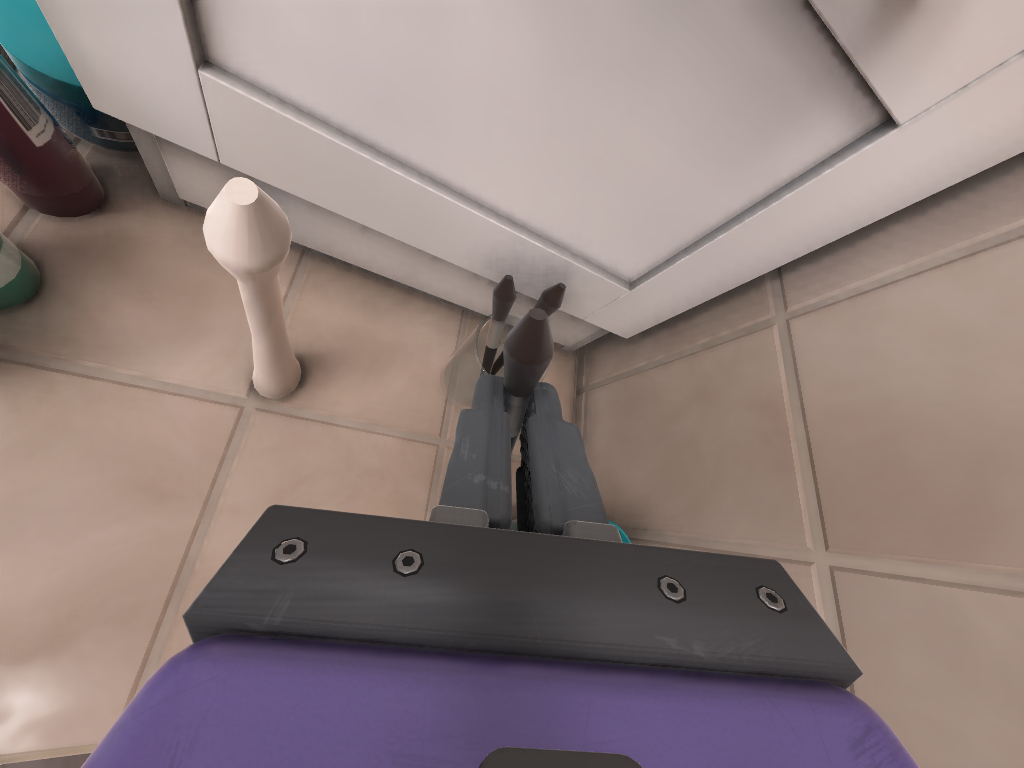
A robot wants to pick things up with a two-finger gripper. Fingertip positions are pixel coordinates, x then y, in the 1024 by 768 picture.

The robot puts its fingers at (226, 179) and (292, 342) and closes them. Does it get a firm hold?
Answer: Yes

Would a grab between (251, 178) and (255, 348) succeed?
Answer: Yes

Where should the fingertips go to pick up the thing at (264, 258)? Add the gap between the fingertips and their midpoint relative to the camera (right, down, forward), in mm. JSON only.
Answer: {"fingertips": [[199, 281], [307, 236]], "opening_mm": 41, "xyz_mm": [-94, -47, 134]}

